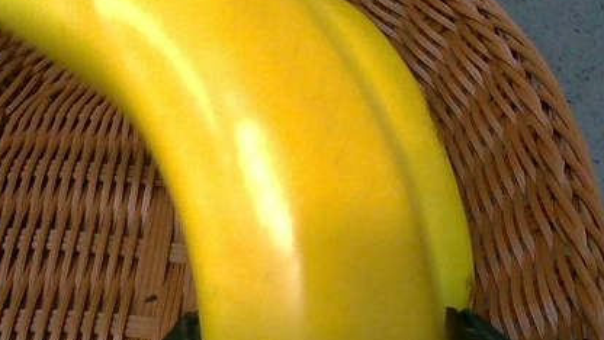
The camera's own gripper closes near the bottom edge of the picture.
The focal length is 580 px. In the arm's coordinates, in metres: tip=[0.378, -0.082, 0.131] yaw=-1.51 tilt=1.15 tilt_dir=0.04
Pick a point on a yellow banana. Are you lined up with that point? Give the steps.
Yellow banana: at (286, 215)
Spot straight below the gripper: (304, 324)
Offset right in the picture ≈ -0.006 m
Offset up in the picture ≈ 0.005 m
Picture right, in the arm's axes = (cos(yaw), sin(yaw)) = (cos(-1.51), sin(-1.51)) = (0.061, -0.998)
Picture up, in the arm's axes = (-sin(yaw), cos(yaw)) = (0.998, 0.061)
Move = offset right * picture right + offset up * picture up = -0.006 * (0.061, -0.998) + 0.005 * (0.998, 0.061) = (0.005, 0.006) m
Goal = tip + move = (0.378, -0.082) + (0.005, 0.006) = (0.383, -0.076) m
Distance to move = sqrt(0.005^2 + 0.006^2) = 0.008 m
Lined up (within 0.02 m)? 0.008 < 0.02, so yes
